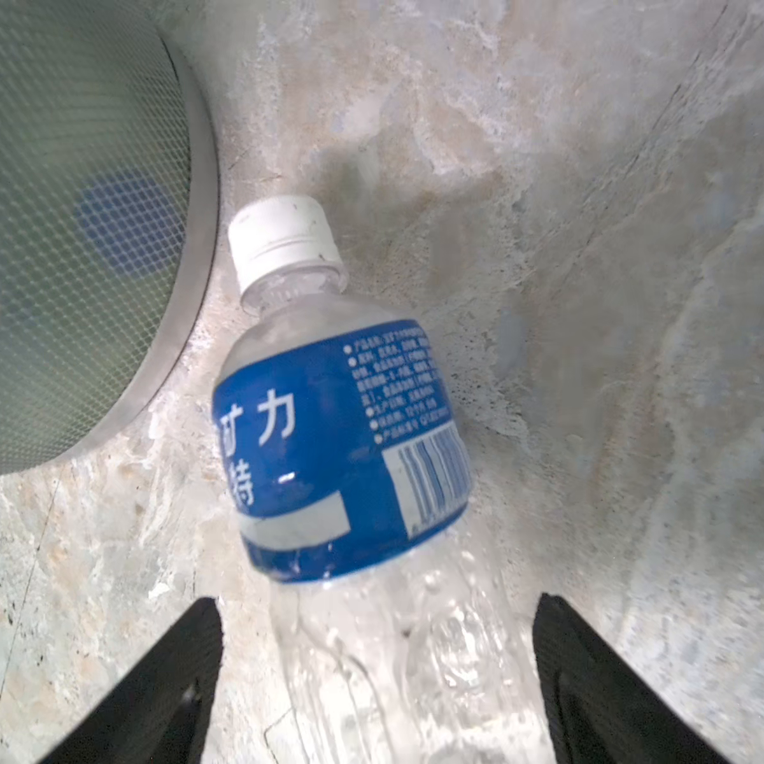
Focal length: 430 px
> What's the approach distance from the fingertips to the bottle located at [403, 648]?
2.9 cm.
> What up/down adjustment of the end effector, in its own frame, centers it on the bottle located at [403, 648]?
Down by 5.5 cm.
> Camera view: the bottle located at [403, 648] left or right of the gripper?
Right.
